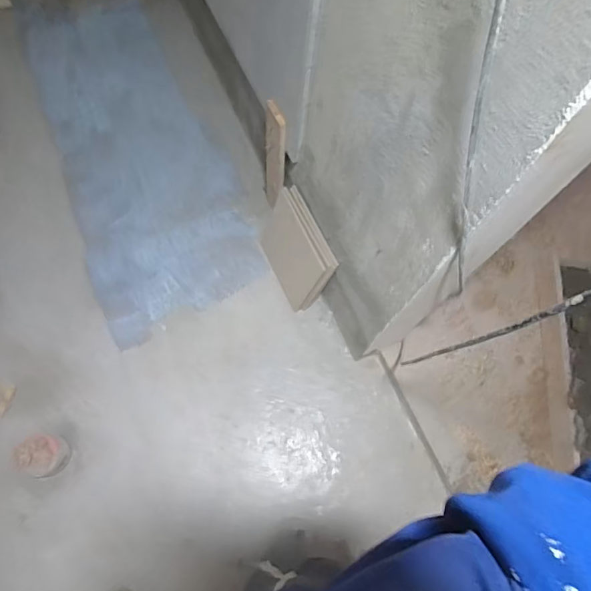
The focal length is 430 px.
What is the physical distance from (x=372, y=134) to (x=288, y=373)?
861mm

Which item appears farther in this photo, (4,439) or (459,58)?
(4,439)

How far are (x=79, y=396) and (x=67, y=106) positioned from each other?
1.198 meters

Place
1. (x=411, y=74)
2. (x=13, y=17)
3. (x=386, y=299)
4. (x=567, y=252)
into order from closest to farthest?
(x=411, y=74)
(x=386, y=299)
(x=567, y=252)
(x=13, y=17)

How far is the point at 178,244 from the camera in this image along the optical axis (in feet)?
5.205

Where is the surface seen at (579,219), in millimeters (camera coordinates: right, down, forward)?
(1115, -298, 1671)

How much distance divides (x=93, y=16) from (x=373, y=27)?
1743 mm

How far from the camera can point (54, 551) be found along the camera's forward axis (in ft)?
4.023

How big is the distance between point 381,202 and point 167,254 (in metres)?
0.930

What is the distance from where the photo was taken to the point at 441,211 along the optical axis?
71.3 cm

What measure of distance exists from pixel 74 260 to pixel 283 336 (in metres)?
0.779

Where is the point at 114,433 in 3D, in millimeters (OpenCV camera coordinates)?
(-561, 429, 1351)

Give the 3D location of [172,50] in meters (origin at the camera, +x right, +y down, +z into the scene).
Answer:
(-0.530, -1.059, 1.882)

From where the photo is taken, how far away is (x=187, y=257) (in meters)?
1.578

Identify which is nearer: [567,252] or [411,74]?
[411,74]

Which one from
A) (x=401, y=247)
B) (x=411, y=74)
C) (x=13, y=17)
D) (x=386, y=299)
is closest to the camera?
(x=411, y=74)

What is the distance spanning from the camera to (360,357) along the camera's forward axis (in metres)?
1.432

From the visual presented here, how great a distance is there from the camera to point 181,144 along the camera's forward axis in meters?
1.705

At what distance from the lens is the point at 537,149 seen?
0.495 meters

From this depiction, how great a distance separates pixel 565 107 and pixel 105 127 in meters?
1.705

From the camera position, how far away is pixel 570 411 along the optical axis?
1328mm

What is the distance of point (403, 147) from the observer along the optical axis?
2.456ft

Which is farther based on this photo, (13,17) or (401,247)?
(13,17)
